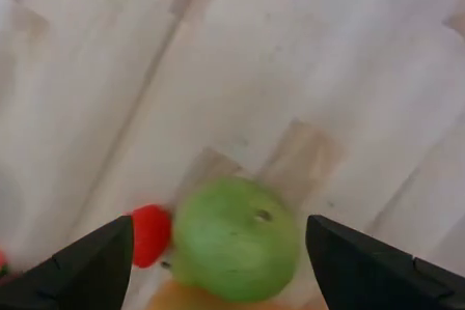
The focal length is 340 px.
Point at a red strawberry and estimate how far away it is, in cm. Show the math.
Position in the image: (151, 217)
Opposite edges: (150, 204), (153, 263)
Size in the image = sqrt((153 - 150)^2 + (263 - 204)^2) = 59 px
True size: about 4.3 cm
Depth = focal length * true size / size in the image = 340 * 4.3 / 59 = 24.8 cm
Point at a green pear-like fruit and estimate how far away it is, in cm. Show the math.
Position in the image: (236, 232)
Opposite edges: (237, 177), (237, 301)
Size in the image = 301 - 177 = 124 px
True size: about 7.1 cm
Depth = focal length * true size / size in the image = 340 * 7.1 / 124 = 19.5 cm
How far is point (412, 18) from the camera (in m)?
0.204
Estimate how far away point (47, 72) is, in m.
0.245
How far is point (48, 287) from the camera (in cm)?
6.1
